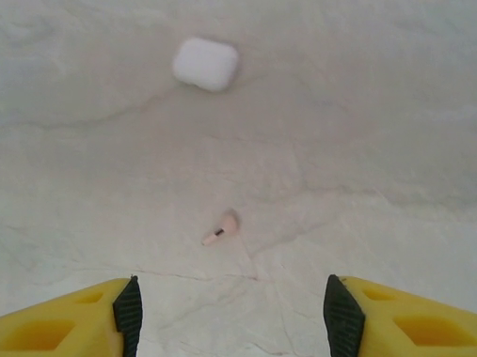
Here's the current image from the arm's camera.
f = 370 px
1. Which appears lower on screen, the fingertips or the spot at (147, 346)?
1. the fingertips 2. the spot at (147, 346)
2.
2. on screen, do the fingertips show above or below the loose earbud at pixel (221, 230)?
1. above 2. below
2.
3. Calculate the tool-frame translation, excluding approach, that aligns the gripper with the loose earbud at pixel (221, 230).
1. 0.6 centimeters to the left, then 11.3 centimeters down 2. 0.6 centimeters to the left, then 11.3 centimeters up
1.
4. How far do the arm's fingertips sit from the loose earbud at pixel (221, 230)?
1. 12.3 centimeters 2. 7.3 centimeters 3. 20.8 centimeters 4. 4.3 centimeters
3.
